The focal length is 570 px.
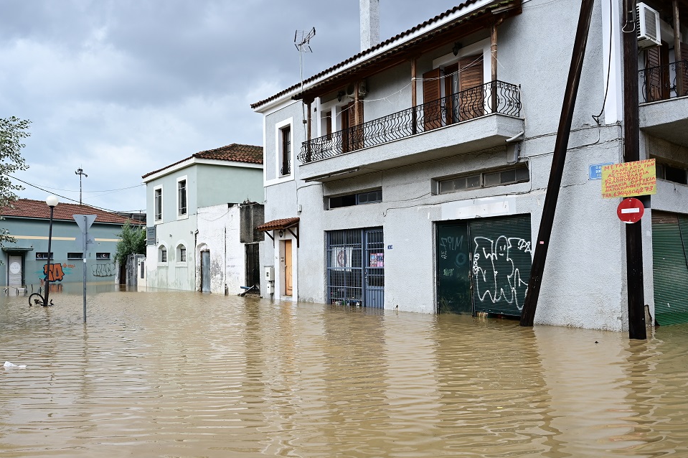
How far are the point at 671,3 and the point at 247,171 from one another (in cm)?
2075

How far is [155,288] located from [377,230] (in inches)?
709

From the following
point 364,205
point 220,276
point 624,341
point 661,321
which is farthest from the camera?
point 220,276

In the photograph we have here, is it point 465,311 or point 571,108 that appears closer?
point 571,108

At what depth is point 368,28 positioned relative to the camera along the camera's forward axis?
1846 cm

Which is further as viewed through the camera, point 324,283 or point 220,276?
point 220,276

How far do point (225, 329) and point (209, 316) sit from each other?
116 inches

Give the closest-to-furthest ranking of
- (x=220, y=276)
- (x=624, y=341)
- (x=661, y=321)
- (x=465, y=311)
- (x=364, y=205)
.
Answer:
(x=624, y=341)
(x=661, y=321)
(x=465, y=311)
(x=364, y=205)
(x=220, y=276)

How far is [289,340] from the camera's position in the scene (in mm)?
9934

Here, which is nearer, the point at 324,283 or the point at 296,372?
the point at 296,372

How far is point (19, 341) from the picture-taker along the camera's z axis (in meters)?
9.66

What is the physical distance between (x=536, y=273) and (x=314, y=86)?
9135 millimetres

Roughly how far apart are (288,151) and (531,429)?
17020mm

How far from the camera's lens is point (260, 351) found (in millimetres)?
8758

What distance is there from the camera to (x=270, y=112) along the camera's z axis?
2128cm

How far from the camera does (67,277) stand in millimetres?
39222

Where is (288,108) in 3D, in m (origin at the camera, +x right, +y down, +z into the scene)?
(-1.98, -4.29, 20.24)

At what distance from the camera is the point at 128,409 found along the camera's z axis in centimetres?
526

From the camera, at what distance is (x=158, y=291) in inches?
1077

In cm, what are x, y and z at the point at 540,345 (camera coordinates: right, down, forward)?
(312, 186, 917)

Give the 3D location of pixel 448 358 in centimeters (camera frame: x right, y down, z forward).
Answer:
(146, 183, 808)

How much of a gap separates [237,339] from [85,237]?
5223 mm

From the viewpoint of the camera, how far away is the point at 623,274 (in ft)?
35.3
